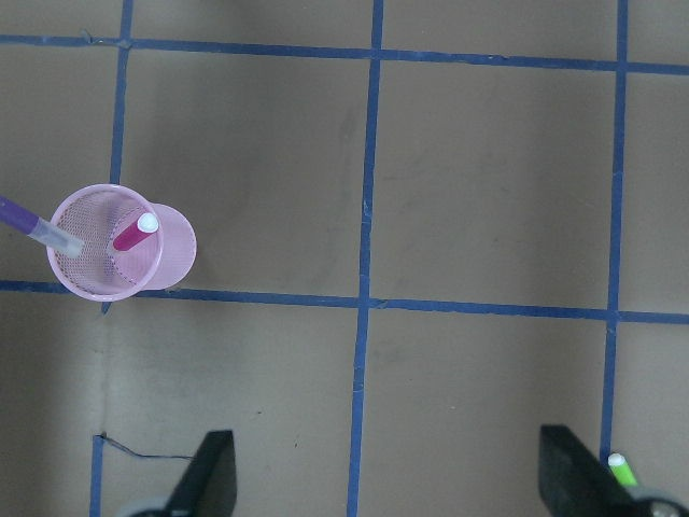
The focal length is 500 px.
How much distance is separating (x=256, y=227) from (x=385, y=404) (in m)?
0.210

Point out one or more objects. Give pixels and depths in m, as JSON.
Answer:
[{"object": "pink cup", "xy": [178, 253], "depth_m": 0.432}, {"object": "purple pen", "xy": [24, 219], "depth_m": 0.324}]

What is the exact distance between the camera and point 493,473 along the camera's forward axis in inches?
18.87

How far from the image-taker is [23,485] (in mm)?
481

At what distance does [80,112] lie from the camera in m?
0.485

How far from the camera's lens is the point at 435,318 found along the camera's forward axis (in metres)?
0.481

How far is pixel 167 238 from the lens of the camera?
401 millimetres

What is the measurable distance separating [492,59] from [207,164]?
11.56 inches

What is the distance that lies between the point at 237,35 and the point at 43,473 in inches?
18.28

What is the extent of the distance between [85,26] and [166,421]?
0.392 m

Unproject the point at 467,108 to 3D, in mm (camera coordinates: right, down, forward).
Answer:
(117, -145, 483)

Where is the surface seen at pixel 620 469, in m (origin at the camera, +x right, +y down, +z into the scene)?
(0.259, 0.199, 0.472)

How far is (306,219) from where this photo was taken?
0.483 m

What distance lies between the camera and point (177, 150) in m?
0.484

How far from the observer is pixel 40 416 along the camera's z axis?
48.2cm
